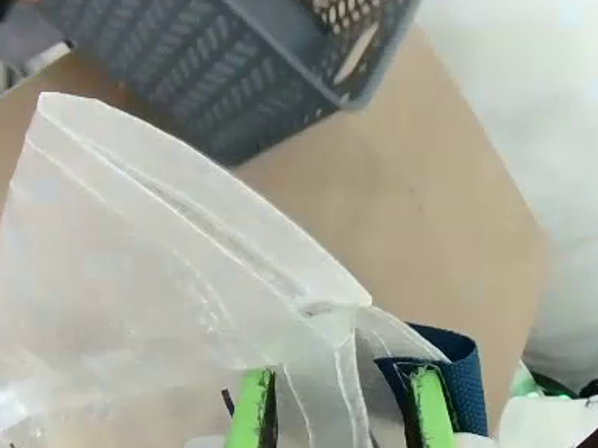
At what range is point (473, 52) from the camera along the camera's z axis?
119.5cm

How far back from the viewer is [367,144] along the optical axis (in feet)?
1.95

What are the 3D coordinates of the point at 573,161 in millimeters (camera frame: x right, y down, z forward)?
(653, -153, 1239)

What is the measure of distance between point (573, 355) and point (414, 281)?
57.35 inches

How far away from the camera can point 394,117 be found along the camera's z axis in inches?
24.90

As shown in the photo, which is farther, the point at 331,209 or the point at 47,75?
the point at 331,209

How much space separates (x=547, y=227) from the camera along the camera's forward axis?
1421 mm

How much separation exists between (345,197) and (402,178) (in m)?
0.10

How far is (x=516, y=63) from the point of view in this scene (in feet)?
3.78

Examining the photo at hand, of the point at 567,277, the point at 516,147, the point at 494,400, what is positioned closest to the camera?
the point at 494,400

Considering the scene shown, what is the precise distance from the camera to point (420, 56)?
2.305 ft

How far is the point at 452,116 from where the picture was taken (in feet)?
2.35

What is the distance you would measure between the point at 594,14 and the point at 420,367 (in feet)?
3.61

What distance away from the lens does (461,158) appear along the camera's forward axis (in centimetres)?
70.5

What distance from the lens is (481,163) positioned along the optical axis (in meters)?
0.74

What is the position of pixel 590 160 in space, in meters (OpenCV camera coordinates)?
(0.686, -0.156, 1.211)

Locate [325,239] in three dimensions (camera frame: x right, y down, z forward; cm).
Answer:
(2.4, 1.4, 52.2)

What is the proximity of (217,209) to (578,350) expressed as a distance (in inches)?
74.02

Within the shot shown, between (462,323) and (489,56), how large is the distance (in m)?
0.78

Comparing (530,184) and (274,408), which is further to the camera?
(530,184)

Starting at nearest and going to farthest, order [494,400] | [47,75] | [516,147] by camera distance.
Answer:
[47,75] < [494,400] < [516,147]

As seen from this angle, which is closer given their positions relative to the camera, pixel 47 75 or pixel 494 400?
pixel 47 75

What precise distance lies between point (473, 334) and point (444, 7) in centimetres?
82.5
